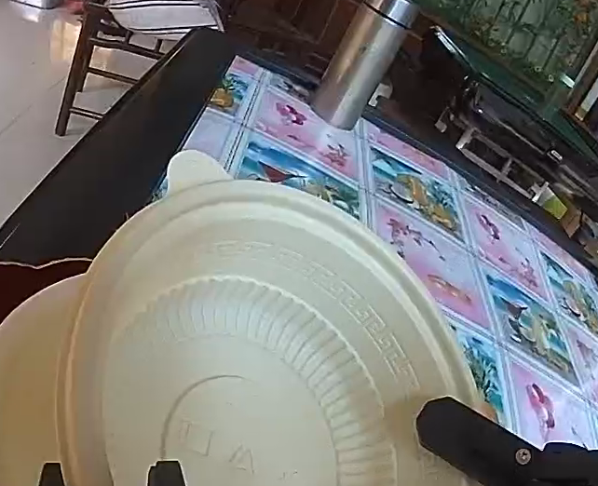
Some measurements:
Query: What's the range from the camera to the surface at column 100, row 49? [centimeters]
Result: approximately 235.3cm
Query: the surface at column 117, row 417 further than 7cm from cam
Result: yes
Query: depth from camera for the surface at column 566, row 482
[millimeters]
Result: approximately 150mm
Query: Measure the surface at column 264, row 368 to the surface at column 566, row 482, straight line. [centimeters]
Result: approximately 10.5cm
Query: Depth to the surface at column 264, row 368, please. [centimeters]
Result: approximately 18.2cm
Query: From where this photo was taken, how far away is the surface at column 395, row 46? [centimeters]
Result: approximately 67.0cm
